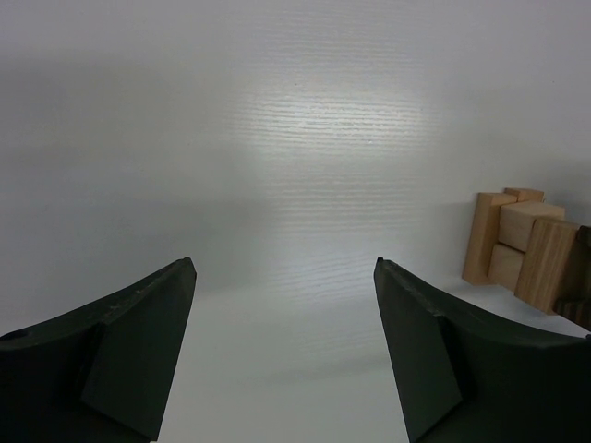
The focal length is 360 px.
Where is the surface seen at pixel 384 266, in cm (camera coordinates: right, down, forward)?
(3.1, 1.6, 13.2)

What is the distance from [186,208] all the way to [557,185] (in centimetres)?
29.9

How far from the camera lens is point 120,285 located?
0.233 m

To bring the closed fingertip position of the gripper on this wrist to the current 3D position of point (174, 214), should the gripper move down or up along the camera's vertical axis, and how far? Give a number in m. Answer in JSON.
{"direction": "up", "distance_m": 0.023}

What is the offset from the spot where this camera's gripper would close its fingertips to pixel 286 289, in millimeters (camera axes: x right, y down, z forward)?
(-2, 31, 115)

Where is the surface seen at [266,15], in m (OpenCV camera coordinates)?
(-0.019, -0.122, 0.212)

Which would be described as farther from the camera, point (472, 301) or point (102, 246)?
point (472, 301)

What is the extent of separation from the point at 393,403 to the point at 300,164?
0.762 ft

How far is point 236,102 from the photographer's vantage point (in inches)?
8.71

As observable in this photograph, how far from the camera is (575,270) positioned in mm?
226

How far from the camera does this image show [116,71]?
0.659ft

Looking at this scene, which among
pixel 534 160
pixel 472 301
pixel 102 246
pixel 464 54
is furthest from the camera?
pixel 472 301

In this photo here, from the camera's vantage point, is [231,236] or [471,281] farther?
[471,281]

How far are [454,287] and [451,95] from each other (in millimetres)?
155

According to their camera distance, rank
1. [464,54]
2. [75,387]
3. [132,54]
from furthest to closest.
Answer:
[464,54] → [132,54] → [75,387]

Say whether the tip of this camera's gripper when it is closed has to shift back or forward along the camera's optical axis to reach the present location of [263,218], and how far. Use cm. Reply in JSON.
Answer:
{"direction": "forward", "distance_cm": 9.6}

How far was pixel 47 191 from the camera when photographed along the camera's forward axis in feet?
0.683

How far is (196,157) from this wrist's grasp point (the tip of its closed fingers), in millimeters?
111

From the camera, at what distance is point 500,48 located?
10.07 inches

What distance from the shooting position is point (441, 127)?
26.1 cm

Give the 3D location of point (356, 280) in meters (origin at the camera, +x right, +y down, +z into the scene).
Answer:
(0.044, 0.045, 0.277)

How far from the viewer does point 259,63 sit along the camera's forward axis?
0.716ft

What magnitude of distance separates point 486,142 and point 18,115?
30.5cm

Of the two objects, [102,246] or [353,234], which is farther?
[353,234]

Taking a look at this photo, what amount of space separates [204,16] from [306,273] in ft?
0.579

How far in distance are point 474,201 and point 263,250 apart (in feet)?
0.559

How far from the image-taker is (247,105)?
0.732 feet
